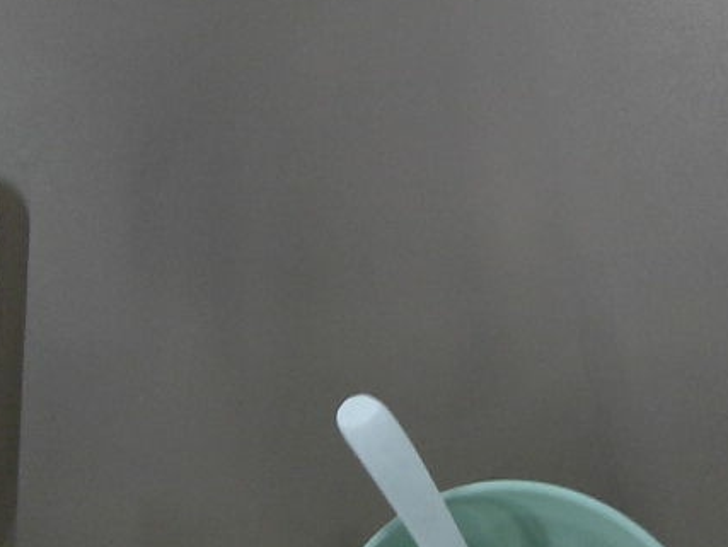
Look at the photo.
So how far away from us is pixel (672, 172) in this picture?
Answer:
0.328 meters, roughly.
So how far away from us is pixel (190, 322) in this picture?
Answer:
0.370 meters, roughly.
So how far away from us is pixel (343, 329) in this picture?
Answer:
0.348 meters, roughly.
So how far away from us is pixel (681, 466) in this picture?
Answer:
0.291 meters, roughly.
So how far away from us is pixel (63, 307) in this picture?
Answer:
0.391 meters, roughly.
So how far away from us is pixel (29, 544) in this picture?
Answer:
0.358 meters, roughly.
